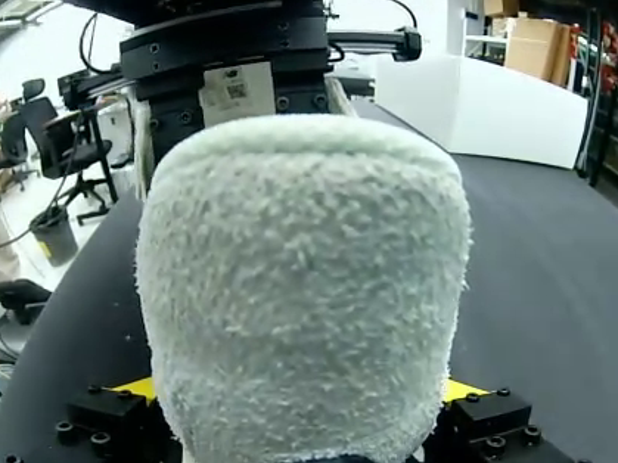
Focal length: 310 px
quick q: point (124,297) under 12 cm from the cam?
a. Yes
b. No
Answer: b
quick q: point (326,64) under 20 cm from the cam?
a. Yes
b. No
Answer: a
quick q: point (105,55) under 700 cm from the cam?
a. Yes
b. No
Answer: a
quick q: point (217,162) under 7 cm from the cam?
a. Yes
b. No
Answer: a
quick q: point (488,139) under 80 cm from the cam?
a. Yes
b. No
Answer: a
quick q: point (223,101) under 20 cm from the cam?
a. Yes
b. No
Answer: a
